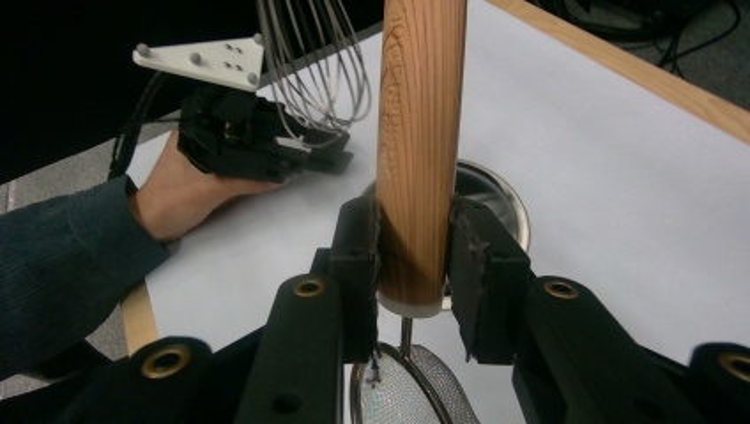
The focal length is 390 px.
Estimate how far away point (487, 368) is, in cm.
25.8
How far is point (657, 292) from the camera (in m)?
0.268
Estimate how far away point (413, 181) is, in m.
0.095
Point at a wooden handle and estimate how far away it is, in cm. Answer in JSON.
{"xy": [425, 22], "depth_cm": 8.7}
